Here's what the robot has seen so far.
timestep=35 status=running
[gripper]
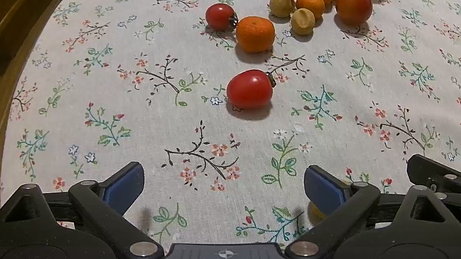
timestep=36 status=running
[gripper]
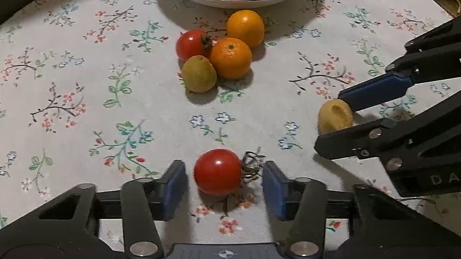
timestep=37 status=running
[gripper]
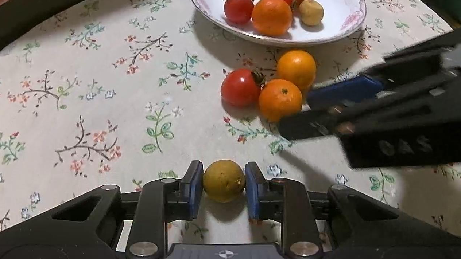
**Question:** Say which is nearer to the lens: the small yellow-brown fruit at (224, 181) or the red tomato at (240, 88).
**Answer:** The small yellow-brown fruit

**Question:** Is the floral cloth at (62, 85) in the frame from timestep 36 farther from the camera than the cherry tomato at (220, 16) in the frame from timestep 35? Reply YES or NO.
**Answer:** NO

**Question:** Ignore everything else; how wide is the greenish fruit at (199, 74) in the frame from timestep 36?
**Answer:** 23 millimetres

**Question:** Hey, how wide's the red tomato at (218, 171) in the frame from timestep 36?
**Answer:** 27 millimetres

